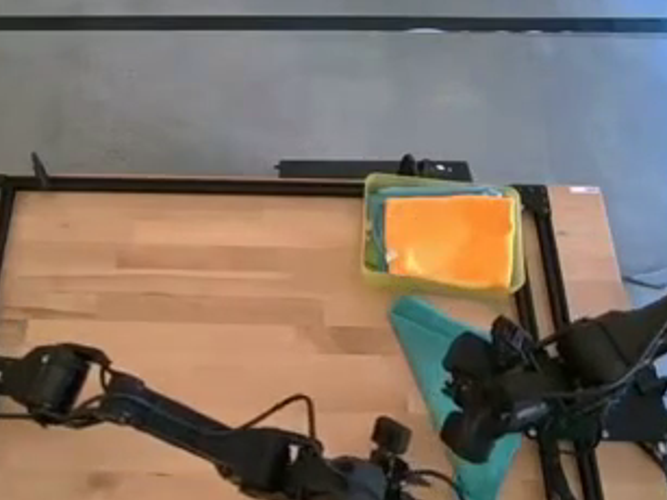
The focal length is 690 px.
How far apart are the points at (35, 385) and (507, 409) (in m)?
0.50
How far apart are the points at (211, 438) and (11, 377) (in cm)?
24.3
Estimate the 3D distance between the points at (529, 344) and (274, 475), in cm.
36.8
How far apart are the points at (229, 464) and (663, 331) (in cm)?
46.9
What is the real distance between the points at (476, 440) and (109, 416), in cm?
43.0
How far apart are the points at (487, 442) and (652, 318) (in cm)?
23.3
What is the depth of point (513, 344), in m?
0.87
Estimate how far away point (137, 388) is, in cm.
74.0
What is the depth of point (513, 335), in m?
0.87
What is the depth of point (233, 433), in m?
0.78
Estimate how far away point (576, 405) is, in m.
0.70
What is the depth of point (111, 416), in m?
0.72
